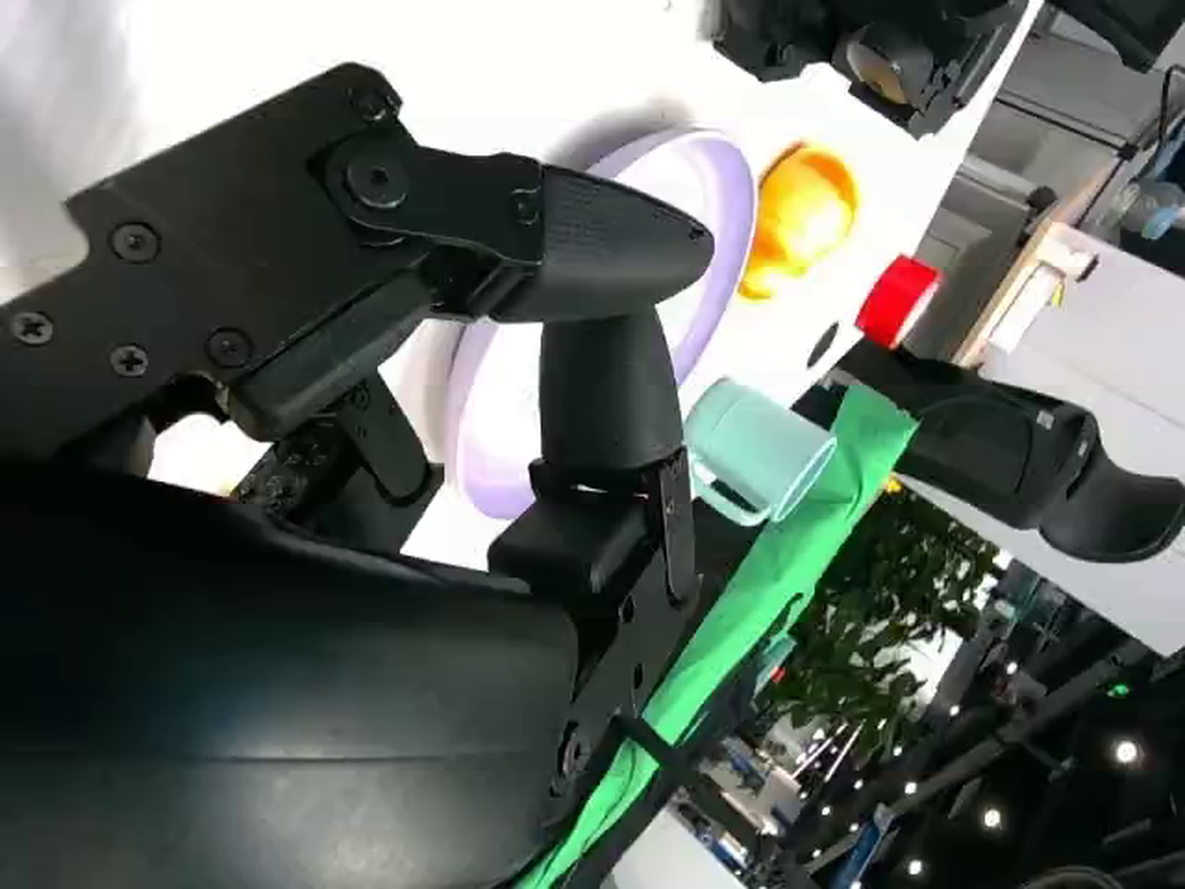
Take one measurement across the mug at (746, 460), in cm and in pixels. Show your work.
Actual size: about 8.9 cm
Opposite edges: (719, 509), (777, 406)
Apparent size = sqrt((777 - 719)^2 + (509 - 406)^2) = 118 px
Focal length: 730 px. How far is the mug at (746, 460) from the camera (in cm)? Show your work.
Depth = focal length * actual size / apparent size = 730 * 8.9 / 118 = 55.1 cm
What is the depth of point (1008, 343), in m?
1.971
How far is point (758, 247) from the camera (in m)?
0.401
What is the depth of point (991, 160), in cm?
200.0
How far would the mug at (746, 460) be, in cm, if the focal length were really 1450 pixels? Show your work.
Depth = focal length * actual size / apparent size = 1450 * 8.9 / 118 = 109.4 cm
